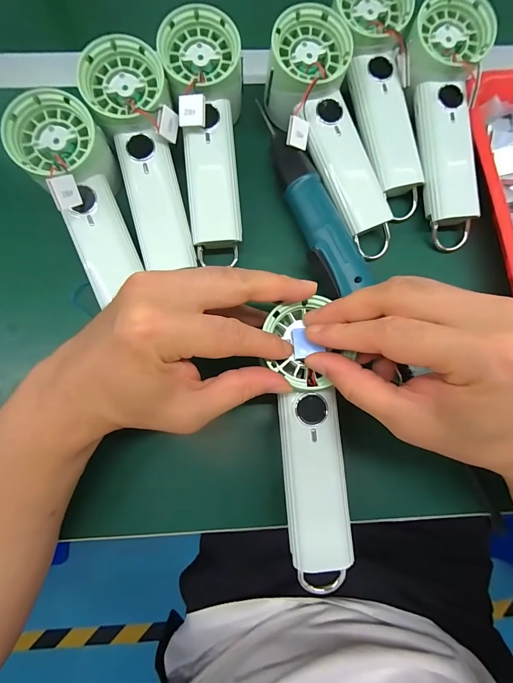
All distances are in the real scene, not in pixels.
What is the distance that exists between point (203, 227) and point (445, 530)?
0.375m

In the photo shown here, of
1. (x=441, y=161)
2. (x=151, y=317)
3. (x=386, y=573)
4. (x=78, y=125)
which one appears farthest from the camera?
(x=386, y=573)

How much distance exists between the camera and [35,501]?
181mm

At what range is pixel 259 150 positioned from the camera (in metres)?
0.300

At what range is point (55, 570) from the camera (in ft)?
3.042

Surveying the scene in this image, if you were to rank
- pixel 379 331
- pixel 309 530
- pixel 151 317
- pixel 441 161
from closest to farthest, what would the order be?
pixel 151 317, pixel 379 331, pixel 309 530, pixel 441 161

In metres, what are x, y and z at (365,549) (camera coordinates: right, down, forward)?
(0.124, 0.235, 0.368)

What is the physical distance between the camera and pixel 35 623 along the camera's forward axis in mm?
891

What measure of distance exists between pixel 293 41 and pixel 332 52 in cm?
3.3

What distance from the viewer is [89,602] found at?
3.097 feet

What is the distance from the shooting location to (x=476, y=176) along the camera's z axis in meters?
0.271

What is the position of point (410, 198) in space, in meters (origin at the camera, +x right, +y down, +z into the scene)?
(0.136, -0.127, 0.288)

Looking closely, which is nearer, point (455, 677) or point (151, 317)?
point (151, 317)

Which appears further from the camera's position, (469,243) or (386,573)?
(386,573)

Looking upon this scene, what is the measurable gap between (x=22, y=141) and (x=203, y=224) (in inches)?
5.52

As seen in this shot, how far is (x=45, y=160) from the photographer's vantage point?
0.240 m

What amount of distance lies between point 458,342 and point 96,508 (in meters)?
0.264

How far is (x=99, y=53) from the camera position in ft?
0.794

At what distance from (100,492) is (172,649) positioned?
28.2 centimetres

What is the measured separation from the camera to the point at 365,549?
0.368 m

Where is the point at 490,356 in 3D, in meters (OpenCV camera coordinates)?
(0.100, 0.006, 0.140)

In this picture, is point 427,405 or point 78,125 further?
point 78,125

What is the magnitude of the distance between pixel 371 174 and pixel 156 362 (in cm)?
23.5
